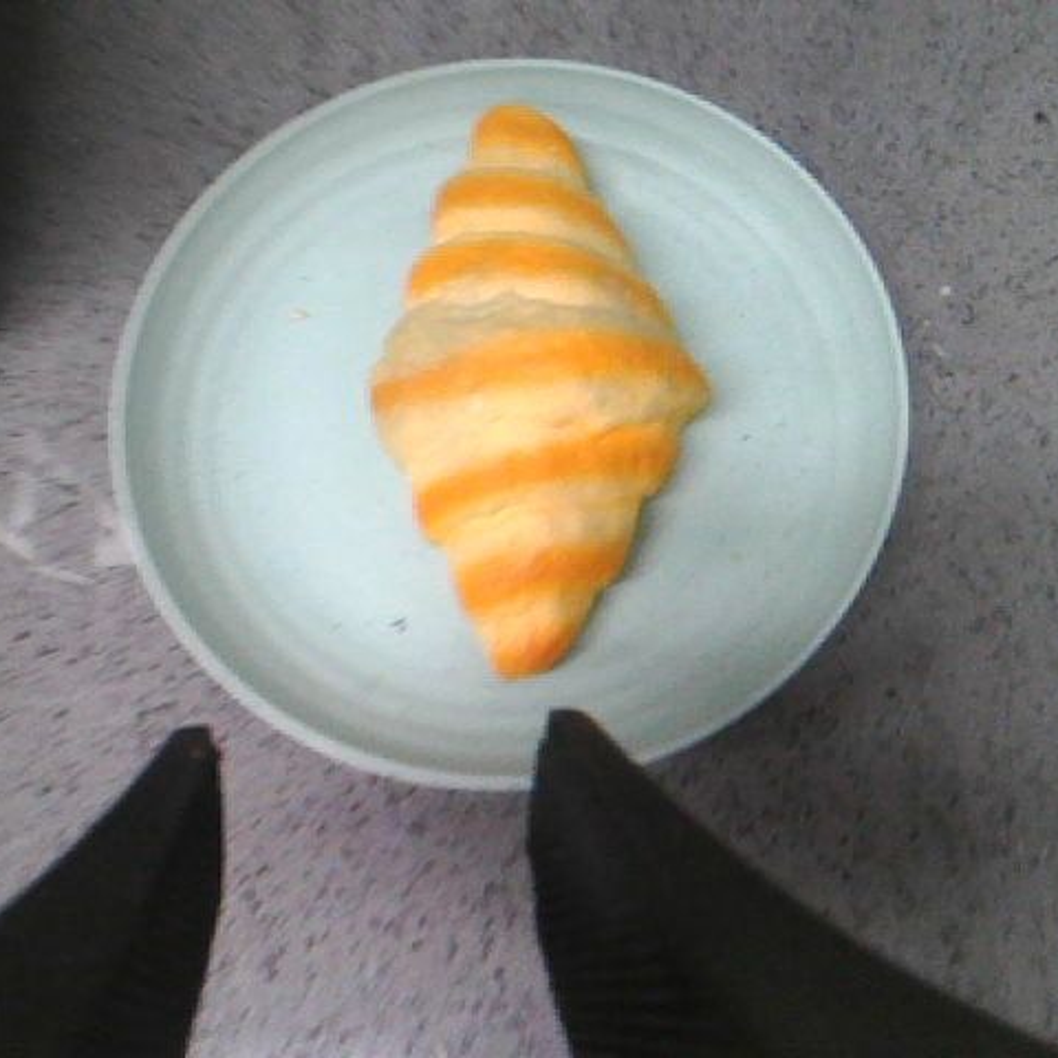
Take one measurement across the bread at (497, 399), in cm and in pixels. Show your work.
True size ~ 7.8 cm
Edge pixels: (393, 453), (666, 313)
Size in pixels = sqrt((666 - 393)**2 + (453 - 313)**2) = 307 px
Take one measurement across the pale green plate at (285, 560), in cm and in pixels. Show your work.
True size ~ 19.9 cm
Edge pixels: (119, 502), (897, 338)
Size in pixels = sqrt((897 - 119)**2 + (502 - 338)**2) = 795 px
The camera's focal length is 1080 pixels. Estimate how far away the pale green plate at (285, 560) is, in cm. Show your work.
Distance from the camera = focal length * true size / size in pixels = 1080 * 19.9 / 795 = 27.0 cm
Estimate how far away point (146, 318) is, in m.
0.296
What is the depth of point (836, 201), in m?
0.311
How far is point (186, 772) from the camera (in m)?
0.100
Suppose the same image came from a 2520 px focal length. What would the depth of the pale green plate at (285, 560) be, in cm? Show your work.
Distance from the camera = focal length * true size / size in pixels = 2520 * 19.9 / 795 = 63.1 cm
